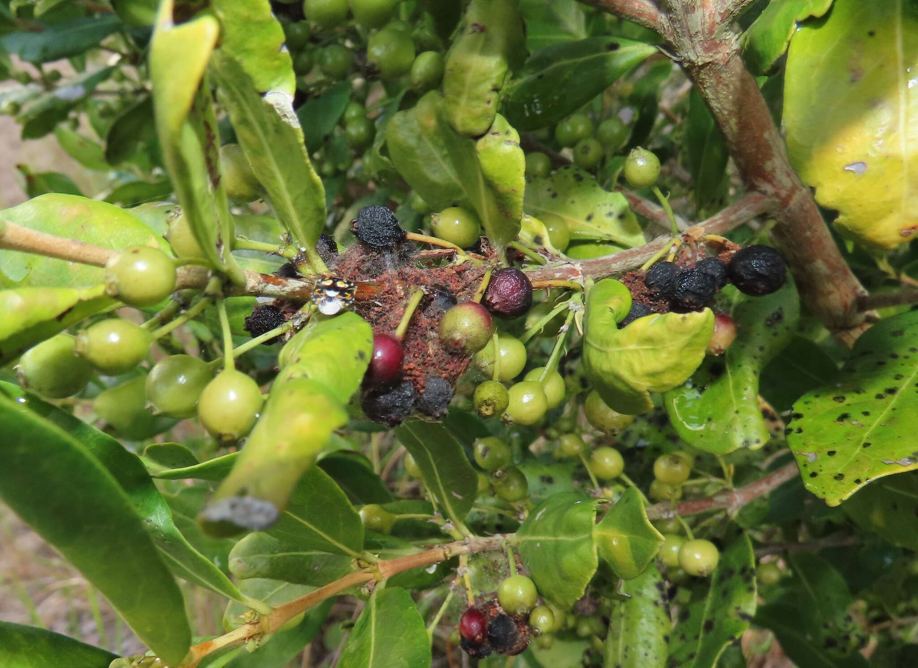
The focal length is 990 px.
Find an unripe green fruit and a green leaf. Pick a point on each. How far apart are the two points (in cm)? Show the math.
Unripe green fruit: at (54, 368), depth ≈ 10.4 cm
Green leaf: at (274, 149), depth ≈ 10.8 cm
Offset across the image ≈ 3.2 cm
Depth offset = 10.8 − 10.4 = 0.4 cm
Straight-line distance = √(offset across the image² + depth offset²) = √(3.2² + 0.4²) = 3.2 cm
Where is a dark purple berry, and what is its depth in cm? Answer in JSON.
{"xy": [757, 270], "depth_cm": 13.6}
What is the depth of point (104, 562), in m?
0.10
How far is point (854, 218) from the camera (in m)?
0.13
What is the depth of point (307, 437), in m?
0.09
